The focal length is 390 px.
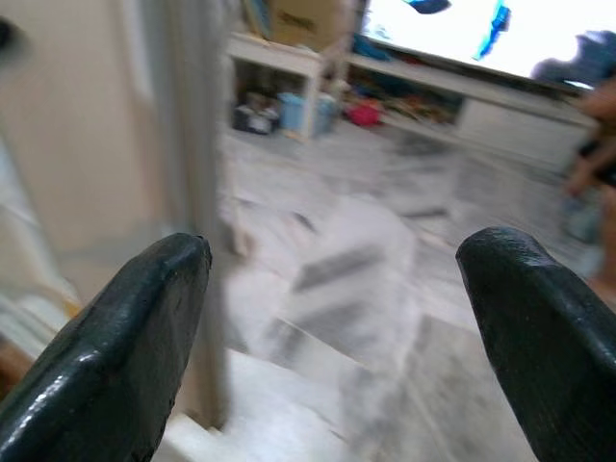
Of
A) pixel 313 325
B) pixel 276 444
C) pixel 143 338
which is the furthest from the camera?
pixel 313 325

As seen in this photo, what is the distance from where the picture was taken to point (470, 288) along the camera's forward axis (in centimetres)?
9.7

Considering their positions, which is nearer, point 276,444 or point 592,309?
point 592,309

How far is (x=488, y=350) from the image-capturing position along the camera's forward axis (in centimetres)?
9.0

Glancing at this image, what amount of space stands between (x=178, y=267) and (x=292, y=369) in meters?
0.916

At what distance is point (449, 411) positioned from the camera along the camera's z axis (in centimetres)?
90.8

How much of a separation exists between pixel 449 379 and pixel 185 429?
0.626 metres

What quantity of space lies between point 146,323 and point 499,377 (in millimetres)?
74

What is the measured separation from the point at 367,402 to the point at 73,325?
3.074 ft

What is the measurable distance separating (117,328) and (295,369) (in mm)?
931

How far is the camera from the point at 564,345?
0.213 feet

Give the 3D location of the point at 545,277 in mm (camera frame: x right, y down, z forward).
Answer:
(44, 9, 72)

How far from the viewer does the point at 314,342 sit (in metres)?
0.996

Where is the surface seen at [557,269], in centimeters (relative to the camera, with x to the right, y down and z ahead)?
(4.7, 0.8, 7.4)

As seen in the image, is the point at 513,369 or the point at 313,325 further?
the point at 313,325

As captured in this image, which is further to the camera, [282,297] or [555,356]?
[282,297]

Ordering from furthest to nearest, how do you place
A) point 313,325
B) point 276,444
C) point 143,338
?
1. point 313,325
2. point 276,444
3. point 143,338

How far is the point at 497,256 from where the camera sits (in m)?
0.085

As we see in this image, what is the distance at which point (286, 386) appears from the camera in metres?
0.898

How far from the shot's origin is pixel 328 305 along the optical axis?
109.4cm

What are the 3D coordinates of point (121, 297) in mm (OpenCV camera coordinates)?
(-31, 12, 66)

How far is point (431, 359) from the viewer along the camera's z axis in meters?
1.007

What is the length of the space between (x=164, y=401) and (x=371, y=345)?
3.274ft
